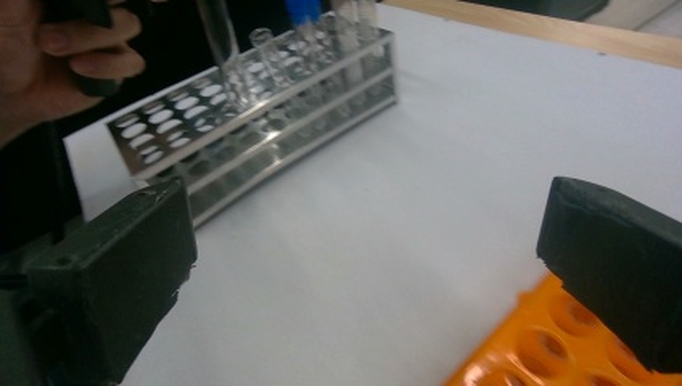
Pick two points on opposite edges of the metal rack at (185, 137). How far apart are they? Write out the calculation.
Real span ≈ 24.0 cm
Edges: (137, 182), (393, 40)
Span in pixels = √((393 - 137)² + (182 - 40)²) = 293 px
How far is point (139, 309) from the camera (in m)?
0.07
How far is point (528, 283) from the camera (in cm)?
20.5
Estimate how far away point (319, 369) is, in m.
0.20
